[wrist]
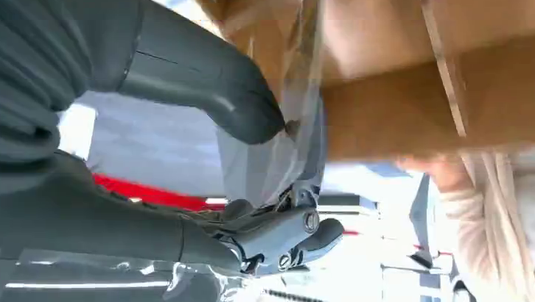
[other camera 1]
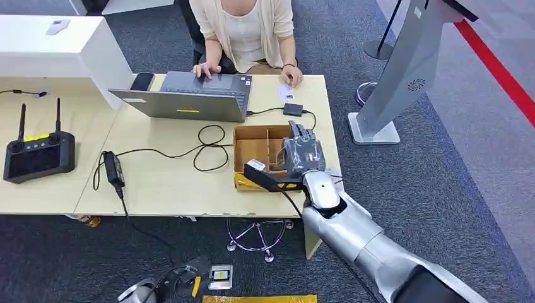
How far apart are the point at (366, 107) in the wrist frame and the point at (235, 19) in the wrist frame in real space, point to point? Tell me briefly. Estimated: 4.3 inches.
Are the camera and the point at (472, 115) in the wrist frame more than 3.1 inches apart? Yes.
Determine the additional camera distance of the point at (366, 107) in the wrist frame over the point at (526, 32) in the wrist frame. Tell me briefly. by 2.0 inches
